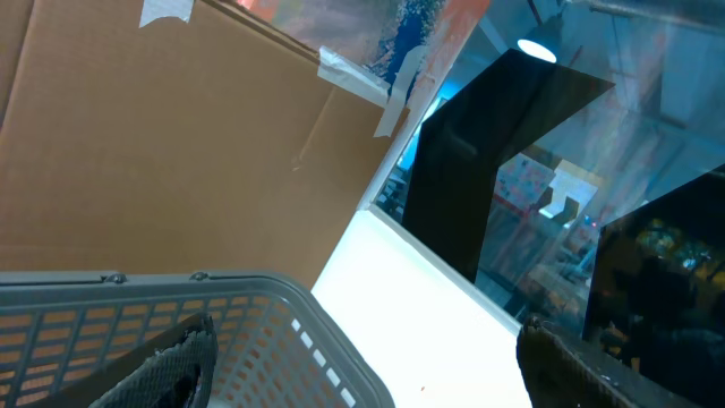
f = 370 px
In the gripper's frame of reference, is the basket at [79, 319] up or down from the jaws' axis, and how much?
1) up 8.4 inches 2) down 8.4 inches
2
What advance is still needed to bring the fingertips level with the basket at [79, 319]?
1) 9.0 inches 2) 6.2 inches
1
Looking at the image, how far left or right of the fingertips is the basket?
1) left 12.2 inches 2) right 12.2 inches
1
